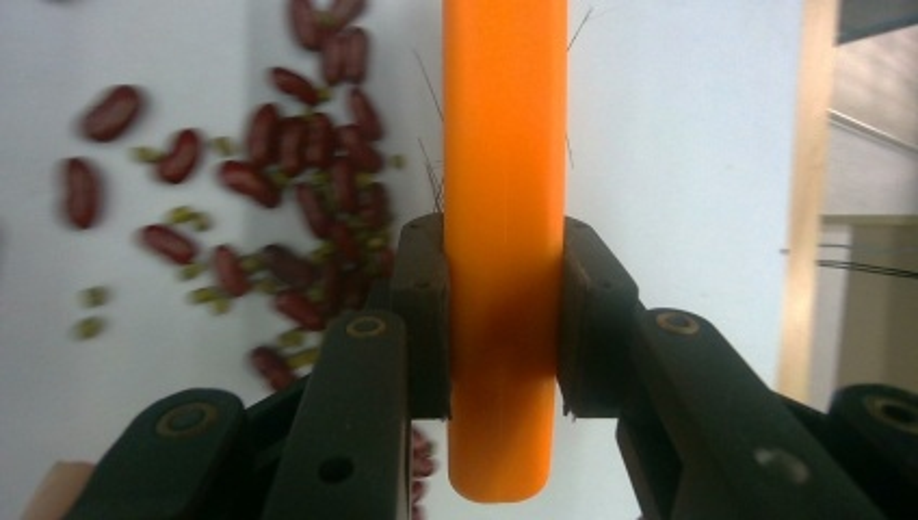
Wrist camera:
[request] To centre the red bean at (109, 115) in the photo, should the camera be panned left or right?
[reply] Left
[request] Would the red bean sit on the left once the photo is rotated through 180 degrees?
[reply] No
